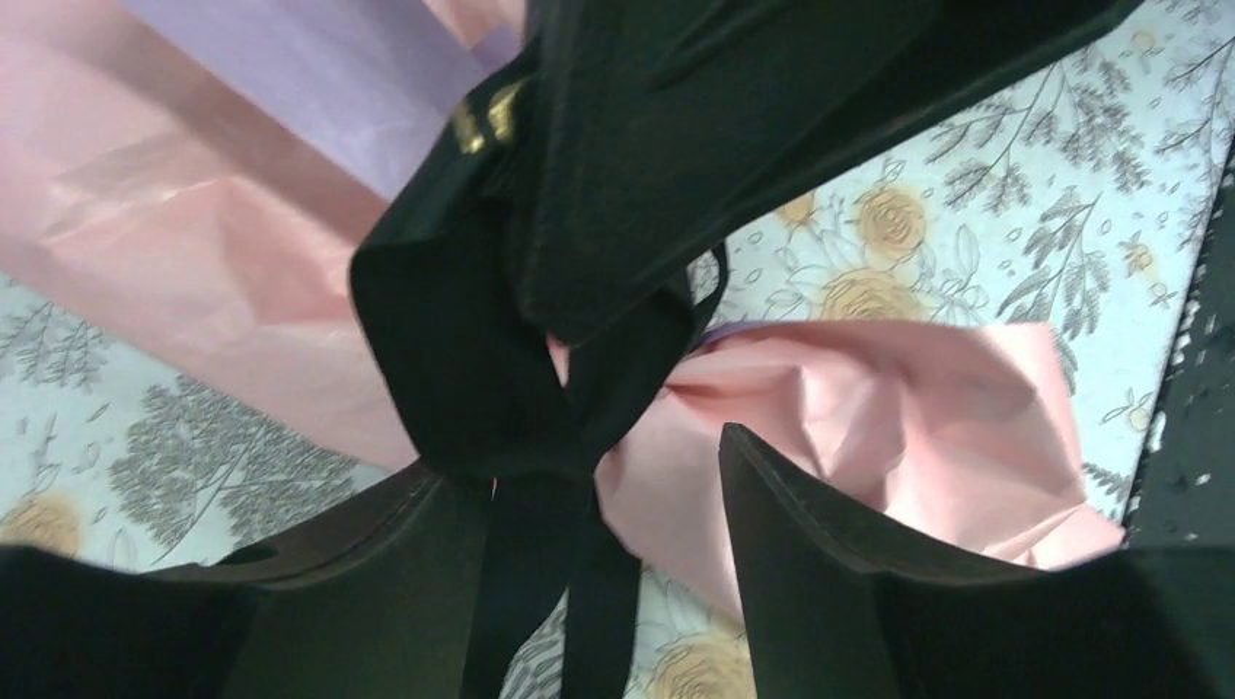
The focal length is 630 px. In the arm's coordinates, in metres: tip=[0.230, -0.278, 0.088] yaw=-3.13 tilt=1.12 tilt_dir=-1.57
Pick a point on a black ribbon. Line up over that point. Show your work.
Black ribbon: at (503, 425)
Spot straight below the gripper: (611, 446)
Offset right in the picture ≈ -0.016 m
Offset up in the picture ≈ -0.006 m, ignoring height (the point only appears above the landing spot because of the viewpoint)
Picture right, in the arm's axes = (cos(yaw), sin(yaw)) = (cos(-3.13), sin(-3.13)) = (-1.000, -0.012)
Picture up, in the arm's axes = (-sin(yaw), cos(yaw)) = (0.012, -1.000)
Move = offset right · picture right + offset up · picture up = -0.016 · (-1.000, -0.012) + (-0.006) · (0.012, -1.000) = (0.016, 0.006) m
Goal = tip + move = (0.230, -0.278) + (0.016, 0.006) = (0.246, -0.272) m
Length of the move = √(0.016² + 0.006²) = 0.017 m
Lined up to begin with (within 0.02 m)? 0.017 < 0.02, so yes
